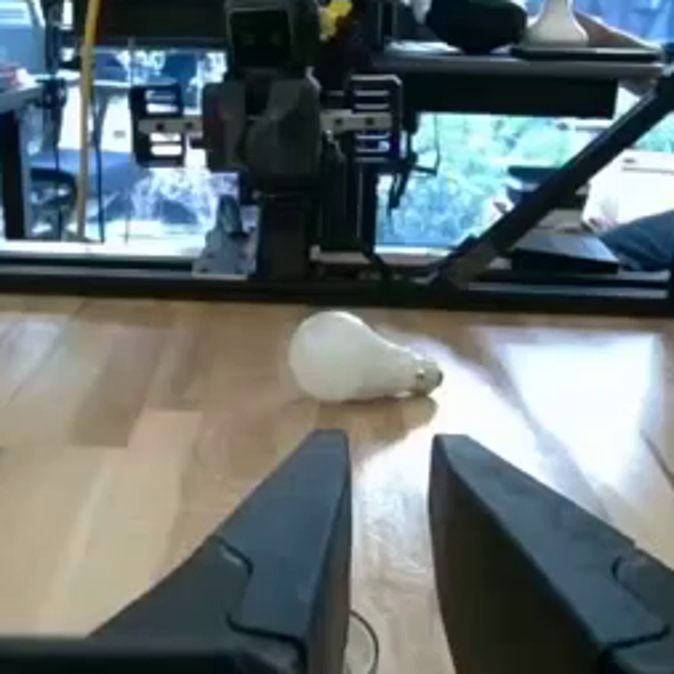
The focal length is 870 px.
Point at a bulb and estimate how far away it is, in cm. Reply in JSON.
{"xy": [350, 366], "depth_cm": 54.7}
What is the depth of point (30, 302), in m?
0.75
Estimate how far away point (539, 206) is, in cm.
74.4
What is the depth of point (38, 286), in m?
0.77
